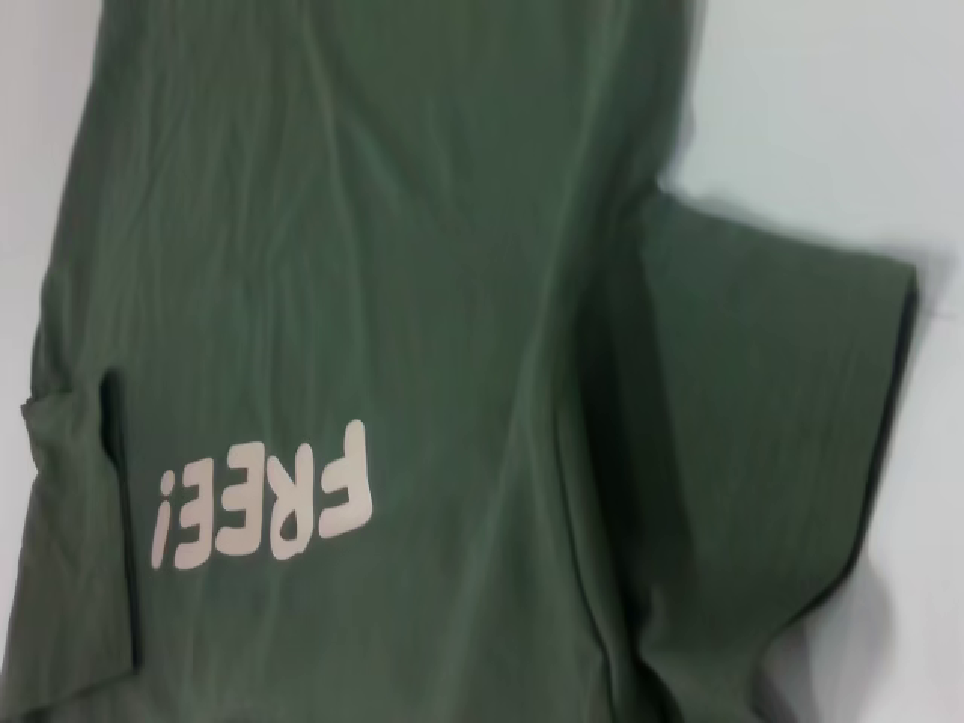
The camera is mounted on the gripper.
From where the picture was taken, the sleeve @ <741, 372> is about 0.27 m away.
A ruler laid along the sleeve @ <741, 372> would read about 0.14 m.
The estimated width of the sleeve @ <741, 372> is 0.09 m.
